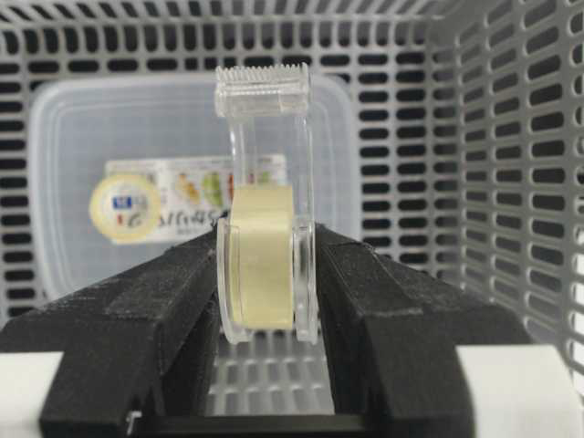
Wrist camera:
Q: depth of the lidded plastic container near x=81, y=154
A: approximately 36.8 cm
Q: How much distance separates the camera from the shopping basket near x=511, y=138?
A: approximately 38.0 cm
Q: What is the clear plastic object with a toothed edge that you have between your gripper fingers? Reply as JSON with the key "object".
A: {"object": "tape dispenser"}
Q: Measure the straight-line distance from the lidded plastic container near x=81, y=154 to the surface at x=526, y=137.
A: approximately 28.0 cm
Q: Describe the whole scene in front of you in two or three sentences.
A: My two black gripper fingers are holding a clear tape dispenser with a roll of pale yellowish tape in it. Below it is a grey plastic basket with slotted walls and floor. A translucent plastic container with a label and a round yellow-edged sticker lies in the basket.
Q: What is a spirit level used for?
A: It is used to check whether a surface is perfectly horizontal or vertical.
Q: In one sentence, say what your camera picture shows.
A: A gripper holds a small clear tape dispenser above a grey slotted basket with a translucent plastic container in it.
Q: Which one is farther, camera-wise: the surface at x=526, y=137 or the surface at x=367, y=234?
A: the surface at x=367, y=234
